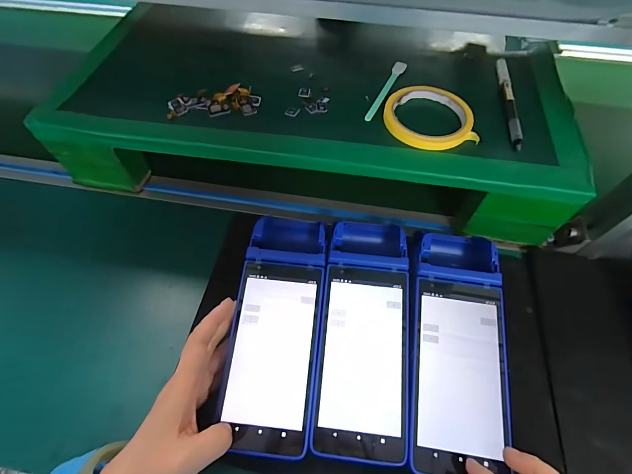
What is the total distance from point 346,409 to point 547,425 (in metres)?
0.18

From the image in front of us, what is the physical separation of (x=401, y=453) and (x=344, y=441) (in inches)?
1.79

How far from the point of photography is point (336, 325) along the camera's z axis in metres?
0.31

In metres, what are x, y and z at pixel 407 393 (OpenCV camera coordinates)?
(0.078, 0.133, 0.285)

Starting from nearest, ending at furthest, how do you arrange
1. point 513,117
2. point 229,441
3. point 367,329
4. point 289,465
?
point 229,441
point 289,465
point 367,329
point 513,117

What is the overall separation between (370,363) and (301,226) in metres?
0.16

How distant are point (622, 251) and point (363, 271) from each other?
0.30 meters

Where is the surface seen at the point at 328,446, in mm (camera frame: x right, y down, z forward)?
(10, 170, 272)

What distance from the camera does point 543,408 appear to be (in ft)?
1.00

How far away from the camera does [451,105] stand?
36.8 centimetres

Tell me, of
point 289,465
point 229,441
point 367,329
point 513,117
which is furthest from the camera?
point 513,117

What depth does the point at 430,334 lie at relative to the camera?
0.991 feet

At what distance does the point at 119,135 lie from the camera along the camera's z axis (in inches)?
13.36

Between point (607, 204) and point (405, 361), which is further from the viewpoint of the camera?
point (607, 204)

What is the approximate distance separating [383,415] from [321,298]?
113 mm

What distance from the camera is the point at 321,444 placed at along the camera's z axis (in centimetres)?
27.2

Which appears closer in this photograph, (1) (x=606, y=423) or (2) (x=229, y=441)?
(2) (x=229, y=441)

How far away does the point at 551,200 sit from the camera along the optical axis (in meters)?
0.33

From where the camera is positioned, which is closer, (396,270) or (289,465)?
(289,465)

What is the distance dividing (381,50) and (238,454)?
486 mm

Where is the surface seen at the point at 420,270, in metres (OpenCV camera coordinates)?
(0.101, 0.033, 0.323)

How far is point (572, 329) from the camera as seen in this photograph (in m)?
0.34

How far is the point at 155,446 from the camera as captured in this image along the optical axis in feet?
0.77
